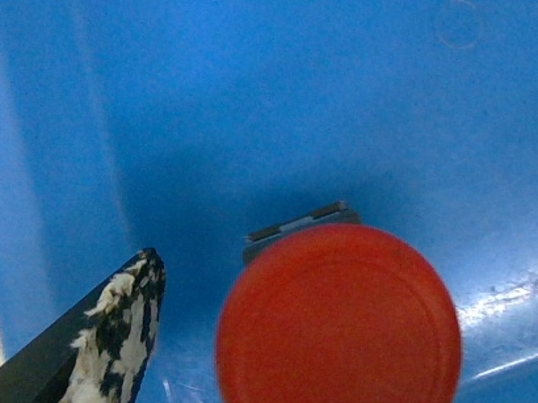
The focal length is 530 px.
Question: How far away from the fingertips is the red button at pixel (339, 336) (centimeters)?
Answer: ~2.5 centimeters

